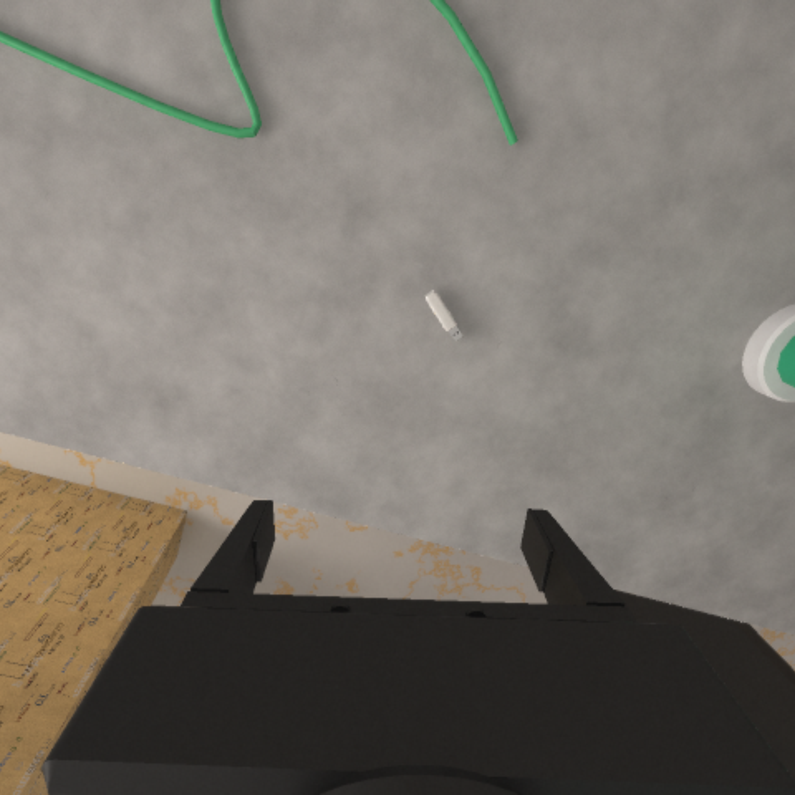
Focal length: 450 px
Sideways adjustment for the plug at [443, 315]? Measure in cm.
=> 4.7 cm right
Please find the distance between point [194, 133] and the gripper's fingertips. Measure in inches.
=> 13.2 in
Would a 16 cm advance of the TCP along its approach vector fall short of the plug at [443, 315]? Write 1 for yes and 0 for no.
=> 1
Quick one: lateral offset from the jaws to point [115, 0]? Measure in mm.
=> 191 mm left
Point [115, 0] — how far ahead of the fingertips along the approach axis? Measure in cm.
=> 25.2 cm
